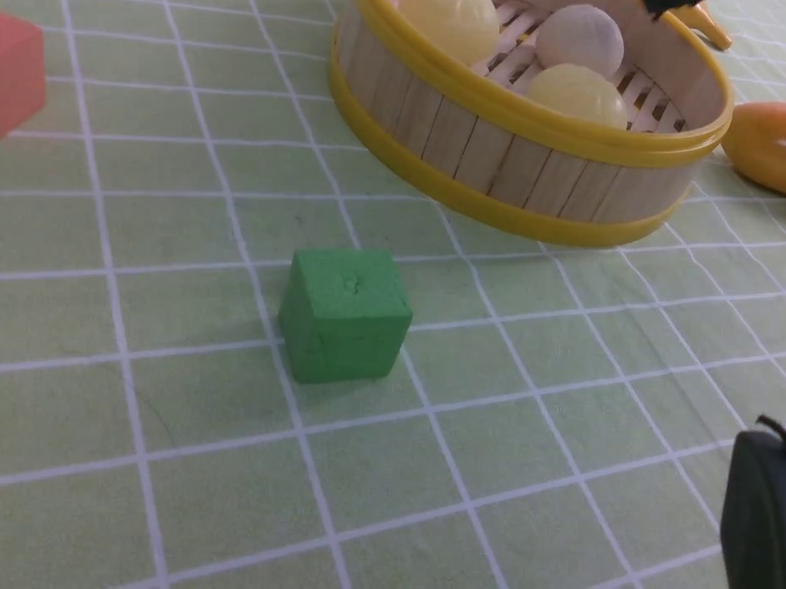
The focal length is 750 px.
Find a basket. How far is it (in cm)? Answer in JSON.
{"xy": [528, 167], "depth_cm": 34.5}
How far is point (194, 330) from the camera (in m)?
0.26
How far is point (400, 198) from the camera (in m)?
0.35
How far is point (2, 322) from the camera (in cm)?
23.8
